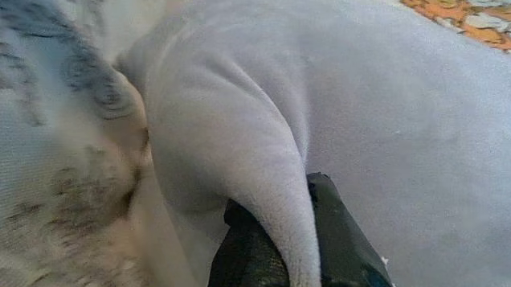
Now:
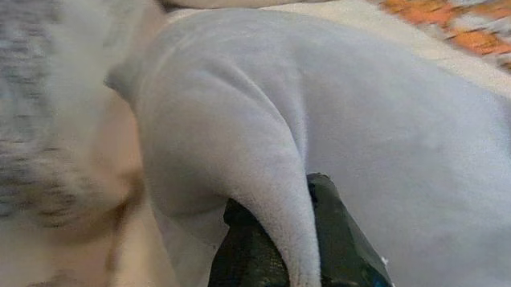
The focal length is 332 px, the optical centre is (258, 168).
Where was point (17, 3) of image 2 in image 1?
out of view
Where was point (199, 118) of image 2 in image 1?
moved
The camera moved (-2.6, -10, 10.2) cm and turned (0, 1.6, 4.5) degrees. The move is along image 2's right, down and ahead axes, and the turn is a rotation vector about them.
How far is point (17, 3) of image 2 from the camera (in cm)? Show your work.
In image 1: out of view, so can't triangulate
Depth by eye ≈ 29.4 cm
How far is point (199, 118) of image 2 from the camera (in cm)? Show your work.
In image 1: it moved, so can't triangulate
Depth by eye ≈ 9.3 cm
